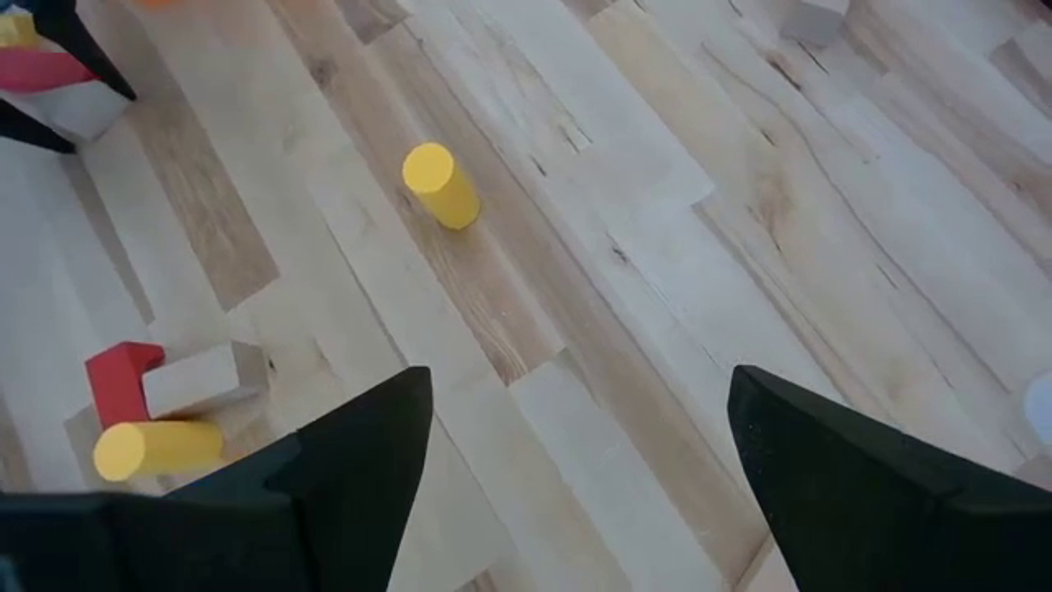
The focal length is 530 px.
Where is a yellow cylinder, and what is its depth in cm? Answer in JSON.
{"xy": [436, 180], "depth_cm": 28.7}
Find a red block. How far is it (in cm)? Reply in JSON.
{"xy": [119, 367], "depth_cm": 32.1}
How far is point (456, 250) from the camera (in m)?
0.341
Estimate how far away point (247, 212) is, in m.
0.367
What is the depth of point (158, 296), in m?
0.363
